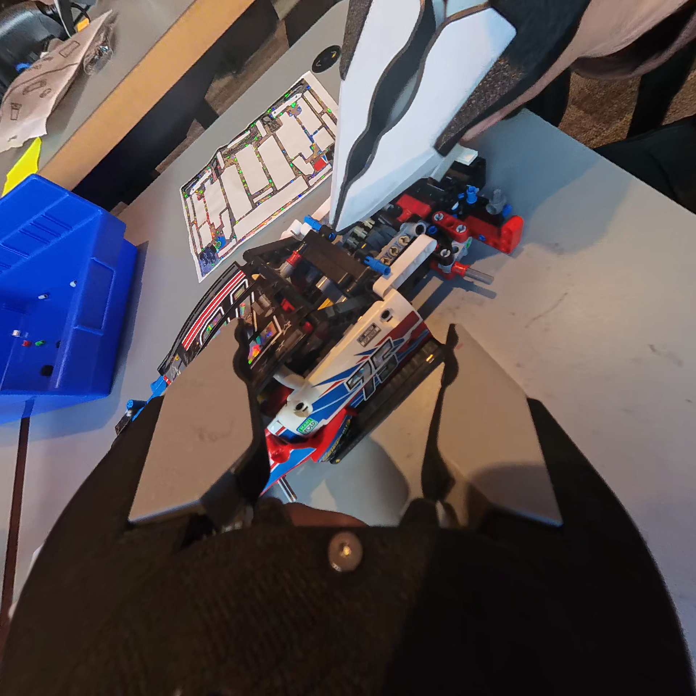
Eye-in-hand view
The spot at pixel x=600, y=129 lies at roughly 84.1 cm from the camera.
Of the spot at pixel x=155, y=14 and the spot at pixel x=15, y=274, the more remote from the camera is the spot at pixel x=15, y=274.
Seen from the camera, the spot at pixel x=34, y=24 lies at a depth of 42.3 cm.
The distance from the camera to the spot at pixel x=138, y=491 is 6.2 cm.
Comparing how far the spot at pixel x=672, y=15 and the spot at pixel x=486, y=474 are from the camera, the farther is the spot at pixel x=672, y=15.
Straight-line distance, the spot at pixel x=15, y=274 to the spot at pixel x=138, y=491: 53.3 cm.
